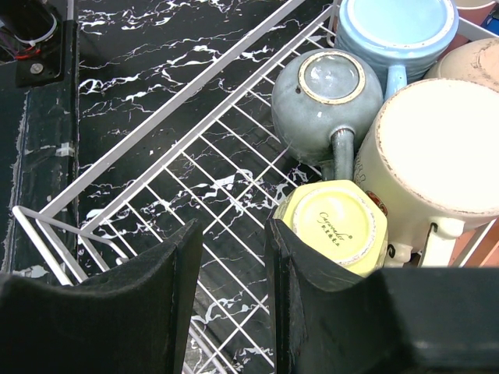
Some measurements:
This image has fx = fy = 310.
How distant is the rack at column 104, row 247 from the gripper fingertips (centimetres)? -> Estimated at 25.6 centimetres.
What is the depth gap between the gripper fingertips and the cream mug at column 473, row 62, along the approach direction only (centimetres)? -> Around 14.3 centimetres to go.
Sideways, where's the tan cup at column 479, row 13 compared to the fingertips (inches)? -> Something like 9.5 inches to the right.
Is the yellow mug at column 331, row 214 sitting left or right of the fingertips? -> Right, no doubt.
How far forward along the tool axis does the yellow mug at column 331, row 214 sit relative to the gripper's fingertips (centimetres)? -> Roughly 2.0 centimetres ahead of the tips.
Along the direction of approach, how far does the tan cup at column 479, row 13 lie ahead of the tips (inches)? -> 9.6 inches.
